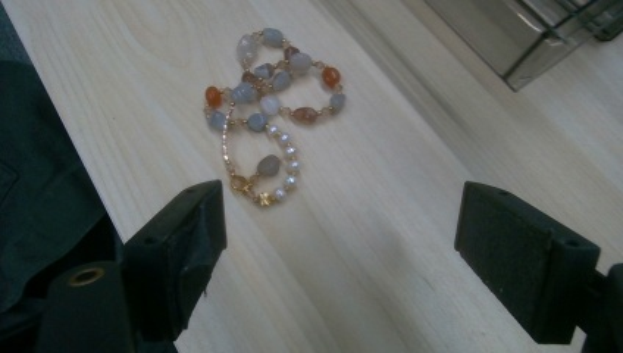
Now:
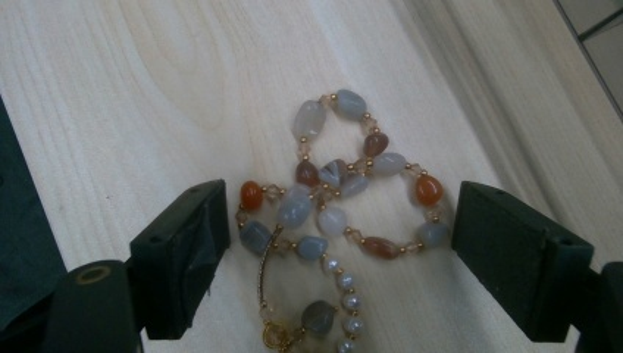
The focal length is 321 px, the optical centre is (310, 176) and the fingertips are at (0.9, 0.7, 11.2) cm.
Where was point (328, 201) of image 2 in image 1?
[265, 93]
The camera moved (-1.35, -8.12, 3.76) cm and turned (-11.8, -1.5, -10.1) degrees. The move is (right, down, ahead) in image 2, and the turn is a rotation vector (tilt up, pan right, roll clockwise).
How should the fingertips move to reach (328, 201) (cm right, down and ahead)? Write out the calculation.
Match in image 1: (265, 93)
Lens distortion: small
With the camera's turn undone = (265, 93) rotated by (11.8, 1.5, 10.1) degrees = (293, 11)
Disparity in y = 11 - 201 = -190 px
Pixels from centre = 11 - 176 = -165 px
Depth = (focal length · move down - pixels from centre · move ahead) / disparity = (321 · (-8.12) - (-165) · 3.76) / (-190) = (-2606.52 - (-620.4)) / (-190) = -1986.12 / (-190) = 10.5 cm
Right of the camera = (x - centre x) · depth / focal length = (328 - 310) · 10.5 / 321 = 0.6 cm
Down from the camera = (y - centre y) · depth / focal length = (201 - 176) · 10.5 / 321 = 0.8 cm
Offset = (right, down, depth) - fingertips = (0.6, 0.8, 10.5) - (0.9, 0.7, 11.2) = (-0.3, 0.1, -0.7) cm
Between the fingers? yes
